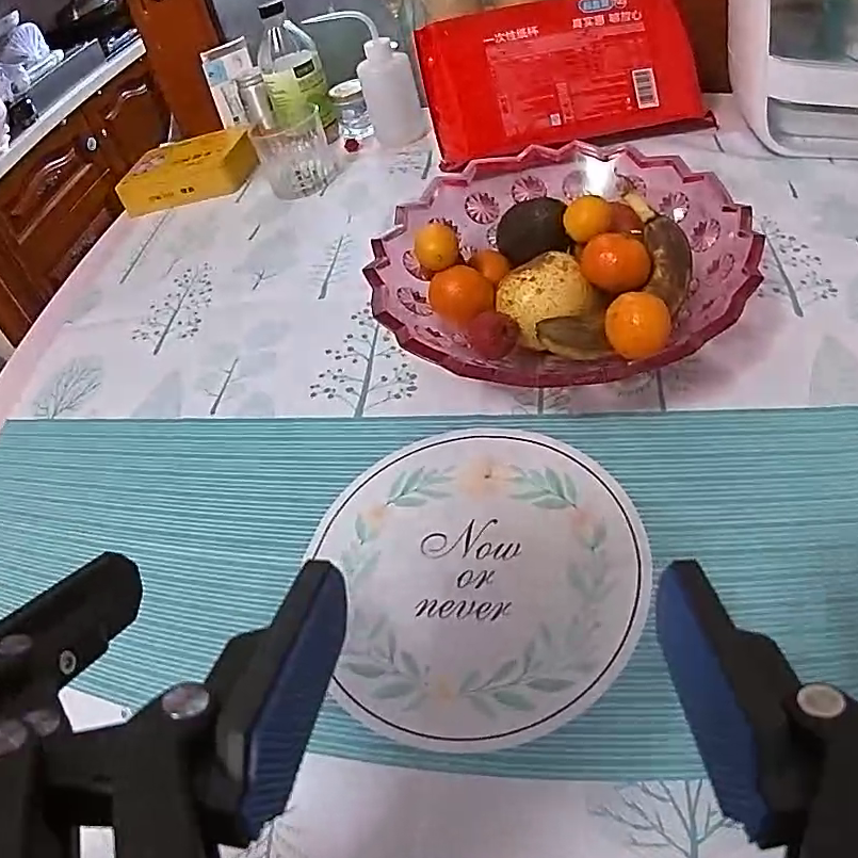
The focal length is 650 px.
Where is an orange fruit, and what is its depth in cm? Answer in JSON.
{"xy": [636, 320], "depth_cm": 37.2}
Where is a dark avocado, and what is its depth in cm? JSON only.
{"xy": [530, 228], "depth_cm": 45.4}
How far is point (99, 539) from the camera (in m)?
0.411
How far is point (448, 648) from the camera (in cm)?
33.3
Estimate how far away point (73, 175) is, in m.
1.395
